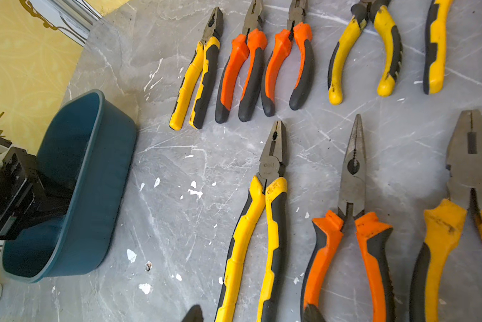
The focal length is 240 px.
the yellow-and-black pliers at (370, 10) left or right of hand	Right.
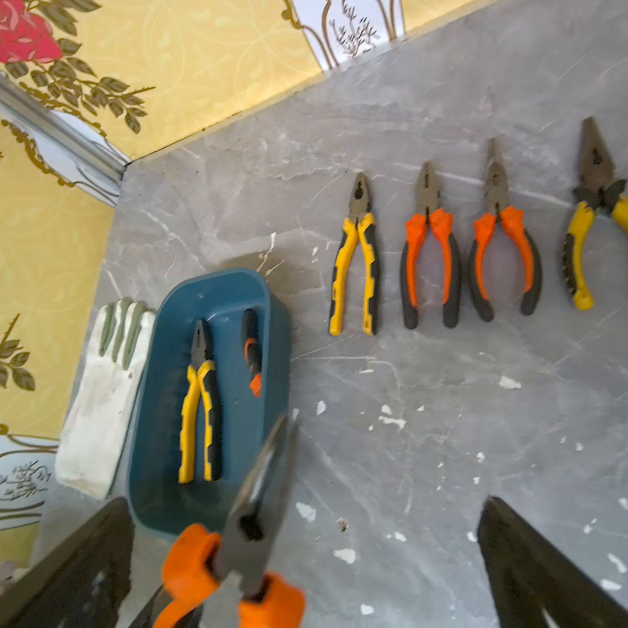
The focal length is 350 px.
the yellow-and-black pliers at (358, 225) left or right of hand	Right.
